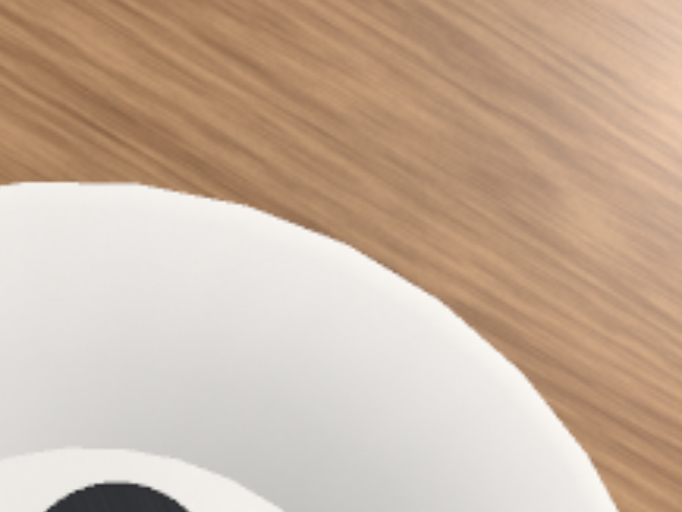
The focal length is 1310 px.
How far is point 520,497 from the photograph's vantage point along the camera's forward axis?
0.515 feet

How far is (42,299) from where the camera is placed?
156mm

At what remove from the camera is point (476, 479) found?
0.16 metres

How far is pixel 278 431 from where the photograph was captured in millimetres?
161

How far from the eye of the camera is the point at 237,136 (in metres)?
0.17
